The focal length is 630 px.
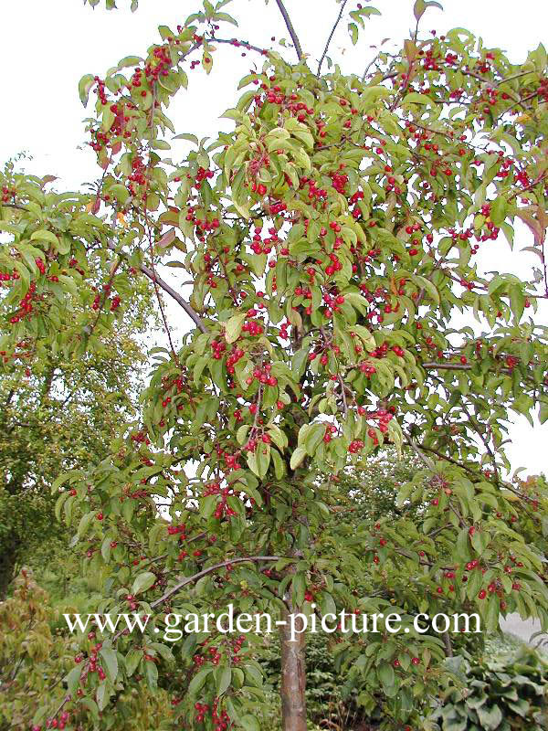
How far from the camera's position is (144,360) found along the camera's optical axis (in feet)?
26.4

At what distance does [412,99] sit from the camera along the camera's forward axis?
206 centimetres

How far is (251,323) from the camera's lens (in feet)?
5.86

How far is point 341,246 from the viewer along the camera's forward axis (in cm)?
179

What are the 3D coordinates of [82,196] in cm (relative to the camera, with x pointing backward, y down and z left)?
(-214, -57, 65)

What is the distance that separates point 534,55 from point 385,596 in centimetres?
232

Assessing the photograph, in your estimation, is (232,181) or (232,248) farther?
(232,248)

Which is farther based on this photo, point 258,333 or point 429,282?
point 429,282

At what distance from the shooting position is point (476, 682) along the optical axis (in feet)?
14.7

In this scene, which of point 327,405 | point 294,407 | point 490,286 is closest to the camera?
point 327,405

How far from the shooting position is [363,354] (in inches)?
71.6

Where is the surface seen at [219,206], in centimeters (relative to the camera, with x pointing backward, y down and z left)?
(-222, -56, 19)

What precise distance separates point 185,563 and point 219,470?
43 centimetres

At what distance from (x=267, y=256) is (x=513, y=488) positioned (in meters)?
1.68

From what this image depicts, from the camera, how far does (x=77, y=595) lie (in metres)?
9.94

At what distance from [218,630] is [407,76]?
2.08 m

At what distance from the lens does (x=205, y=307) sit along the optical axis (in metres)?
2.45

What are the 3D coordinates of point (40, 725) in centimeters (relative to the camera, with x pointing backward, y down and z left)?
(-207, 118, 77)

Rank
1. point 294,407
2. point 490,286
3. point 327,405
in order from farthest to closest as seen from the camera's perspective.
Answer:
point 294,407 → point 490,286 → point 327,405

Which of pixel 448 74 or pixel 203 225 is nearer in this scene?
pixel 203 225

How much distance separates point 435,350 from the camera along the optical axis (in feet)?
8.65

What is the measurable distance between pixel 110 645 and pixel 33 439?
619 centimetres

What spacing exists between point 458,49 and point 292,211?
130 cm
